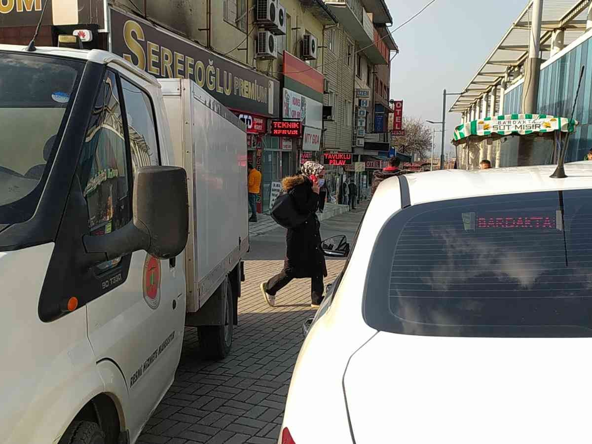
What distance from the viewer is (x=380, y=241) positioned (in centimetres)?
195

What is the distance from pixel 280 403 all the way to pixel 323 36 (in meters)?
26.6

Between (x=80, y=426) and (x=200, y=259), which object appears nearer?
(x=80, y=426)

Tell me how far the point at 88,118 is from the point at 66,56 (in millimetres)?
423

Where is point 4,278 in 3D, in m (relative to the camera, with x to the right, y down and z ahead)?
(-0.84, 0.16, 1.64)

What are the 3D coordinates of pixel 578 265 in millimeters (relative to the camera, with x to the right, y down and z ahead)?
(893, 138, 1774)

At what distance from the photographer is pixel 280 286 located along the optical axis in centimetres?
714

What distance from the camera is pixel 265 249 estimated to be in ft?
41.0

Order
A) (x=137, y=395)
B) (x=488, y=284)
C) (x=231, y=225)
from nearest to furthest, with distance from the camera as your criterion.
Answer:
(x=488, y=284)
(x=137, y=395)
(x=231, y=225)

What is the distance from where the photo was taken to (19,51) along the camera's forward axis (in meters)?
2.49

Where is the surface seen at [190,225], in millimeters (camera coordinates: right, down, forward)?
(-728, 25, 3899)

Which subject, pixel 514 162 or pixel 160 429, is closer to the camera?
pixel 160 429

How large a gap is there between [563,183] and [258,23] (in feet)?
59.6

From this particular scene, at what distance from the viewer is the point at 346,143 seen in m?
36.8

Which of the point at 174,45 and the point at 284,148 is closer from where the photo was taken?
the point at 174,45

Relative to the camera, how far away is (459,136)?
14567mm

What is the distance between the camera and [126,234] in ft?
6.87

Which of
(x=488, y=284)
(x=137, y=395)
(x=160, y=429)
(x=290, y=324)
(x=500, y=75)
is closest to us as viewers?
(x=488, y=284)

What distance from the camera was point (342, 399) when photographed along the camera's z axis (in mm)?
1423

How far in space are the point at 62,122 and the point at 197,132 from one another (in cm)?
186

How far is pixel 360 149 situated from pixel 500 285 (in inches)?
1506

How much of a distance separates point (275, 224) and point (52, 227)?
15265mm

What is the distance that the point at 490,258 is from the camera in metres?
1.86
